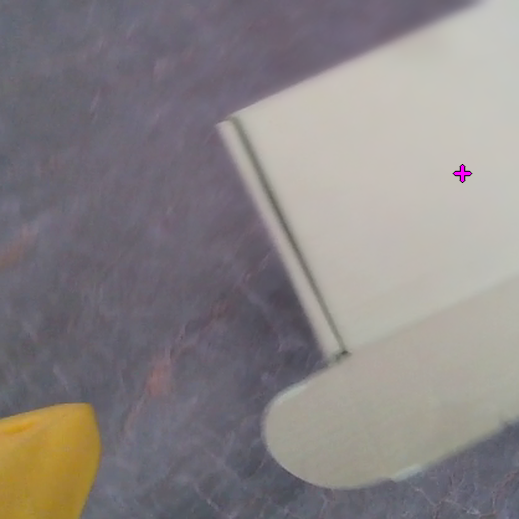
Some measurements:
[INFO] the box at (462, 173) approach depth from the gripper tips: 4 in
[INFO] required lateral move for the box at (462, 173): right
